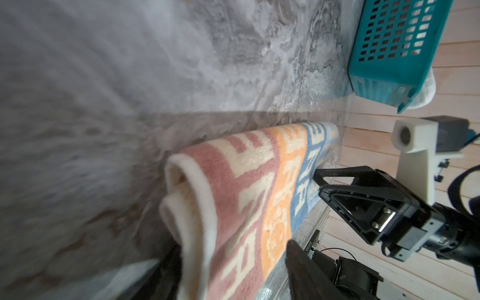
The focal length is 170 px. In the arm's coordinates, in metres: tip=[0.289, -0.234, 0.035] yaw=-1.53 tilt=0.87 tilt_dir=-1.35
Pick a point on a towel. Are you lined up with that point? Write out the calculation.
Towel: at (240, 199)
Going straight down, the gripper lands at: (231, 249)
Error right in the picture: about 0.008 m
Error up in the picture: about 0.027 m
Picture right, in the arm's axes = (cos(yaw), sin(yaw)) = (cos(-1.53), sin(-1.53)) = (0.041, -0.999)
Picture up, in the arm's axes = (-sin(yaw), cos(yaw)) = (0.999, 0.041)
Move = error right * picture right + error up * picture up = 0.008 * (0.041, -0.999) + 0.027 * (0.999, 0.041) = (0.027, -0.007) m
Goal = tip + move = (0.289, -0.234) + (0.027, -0.007) = (0.316, -0.241) m
Length of the move = sqrt(0.027^2 + (-0.007)^2) = 0.028 m
Lined up (within 0.02 m)? 0.028 >= 0.02, so no
